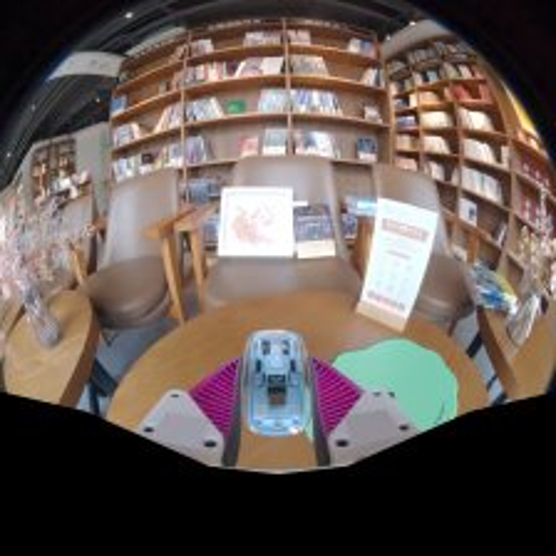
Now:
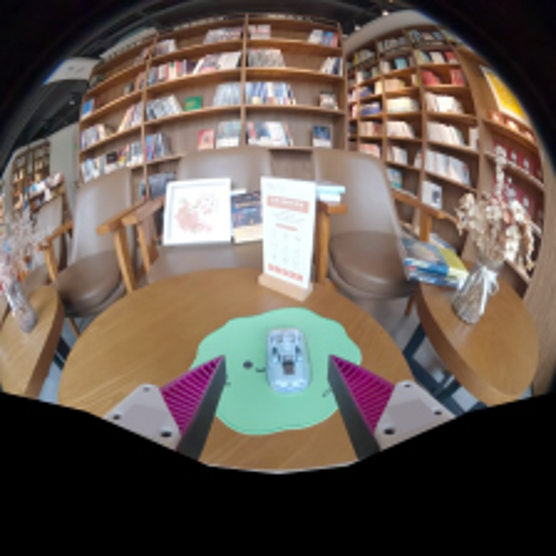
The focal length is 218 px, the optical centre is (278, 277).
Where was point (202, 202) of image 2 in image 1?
[261, 212]
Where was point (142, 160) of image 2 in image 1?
[182, 162]
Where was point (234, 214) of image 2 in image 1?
[296, 228]
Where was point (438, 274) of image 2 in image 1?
[496, 300]
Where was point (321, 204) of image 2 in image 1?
hidden
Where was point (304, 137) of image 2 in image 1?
[349, 149]
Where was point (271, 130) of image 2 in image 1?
[318, 140]
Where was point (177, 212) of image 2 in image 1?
[233, 221]
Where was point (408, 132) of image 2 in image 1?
[444, 148]
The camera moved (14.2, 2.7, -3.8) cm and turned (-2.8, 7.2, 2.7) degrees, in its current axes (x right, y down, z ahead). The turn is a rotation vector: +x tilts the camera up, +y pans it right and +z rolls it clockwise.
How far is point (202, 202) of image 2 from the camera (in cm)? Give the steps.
Same point in image 1: (261, 212)
Lens distortion: too large to triangulate
Depth ≈ 85.6 cm
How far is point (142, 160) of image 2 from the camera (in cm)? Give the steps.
Same point in image 1: (182, 162)
Lens distortion: too large to triangulate
Depth ≈ 141.1 cm
